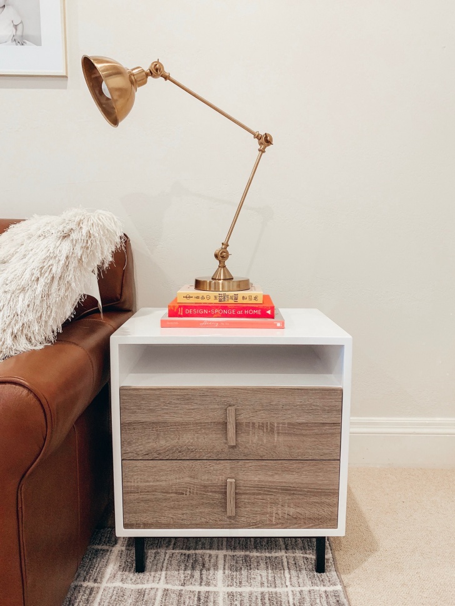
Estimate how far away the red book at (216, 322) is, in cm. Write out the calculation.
Endpoints: (160, 319), (284, 319)
Actual span ≈ 28.6 cm
Span in the image = 284 - 160 = 124 px
Focal length ≈ 470 px
Depth = focal length × actual span / span in the image = 470 × 28.6 / 124 = 108.4 cm
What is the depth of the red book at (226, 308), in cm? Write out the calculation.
Endpoints: (168, 306), (274, 306)
Actual span ≈ 25.4 cm
Span in the image = 274 - 168 = 106 px
Depth = focal length × actual span / span in the image = 470 × 25.4 / 106 = 112.6 cm
